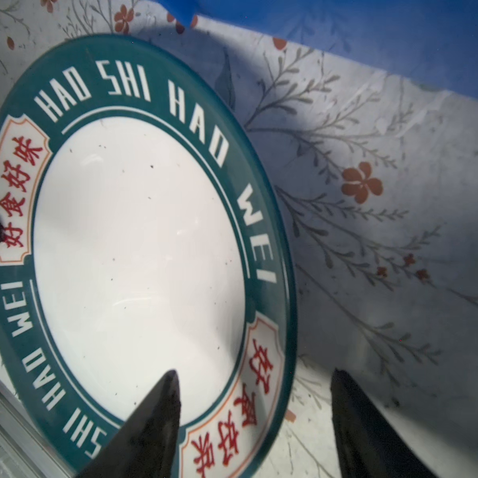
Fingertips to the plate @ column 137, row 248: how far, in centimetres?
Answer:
about 8.1 centimetres
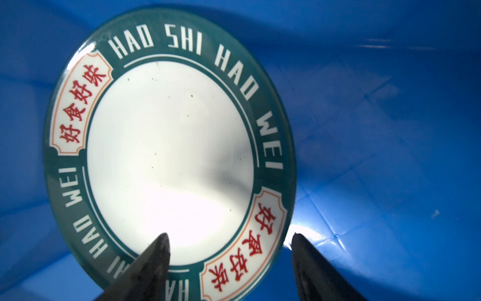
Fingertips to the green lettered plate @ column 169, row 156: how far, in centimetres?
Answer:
about 7.4 centimetres
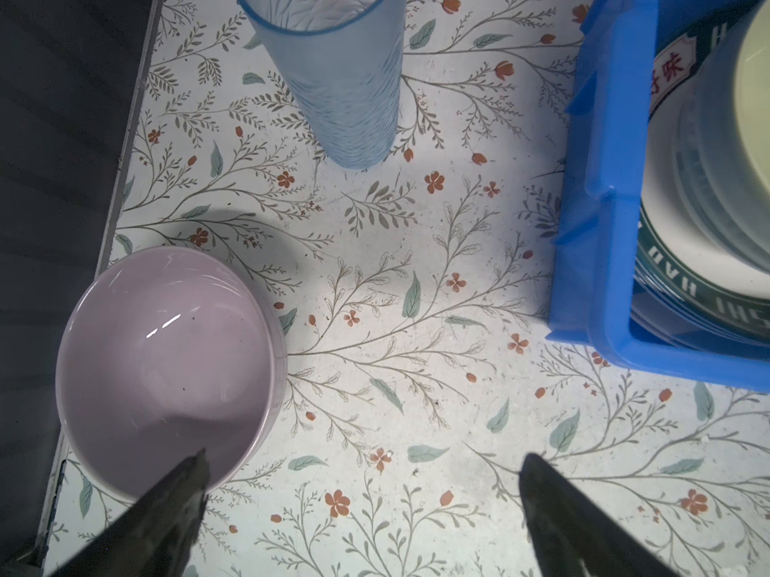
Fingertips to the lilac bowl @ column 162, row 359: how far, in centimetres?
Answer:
about 25.3 centimetres
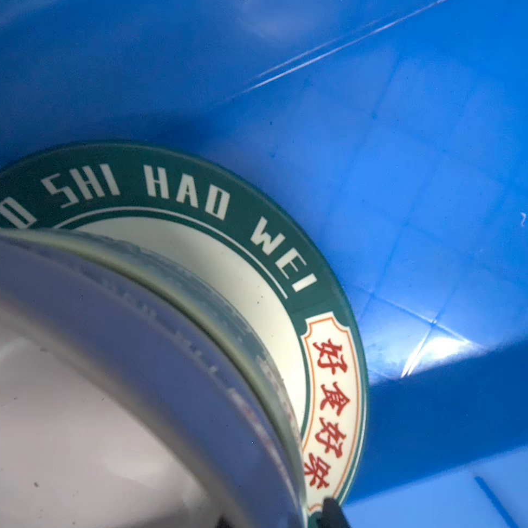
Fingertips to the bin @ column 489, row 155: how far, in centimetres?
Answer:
about 17.4 centimetres
